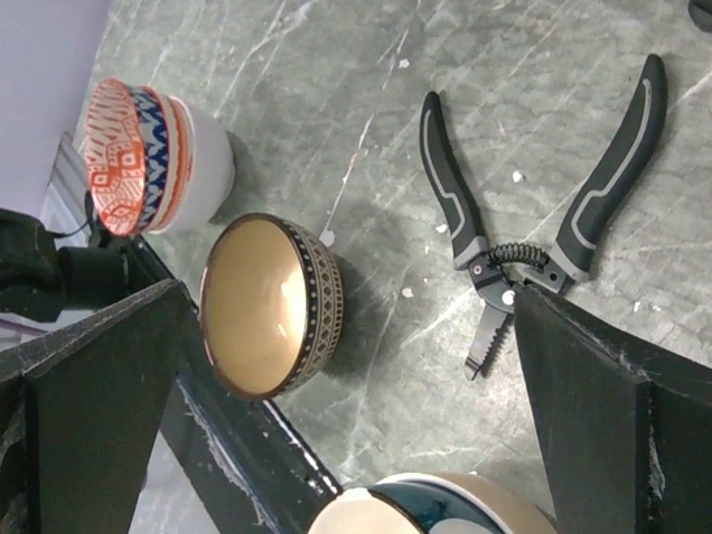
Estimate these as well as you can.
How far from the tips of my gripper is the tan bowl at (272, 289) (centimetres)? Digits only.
25.3
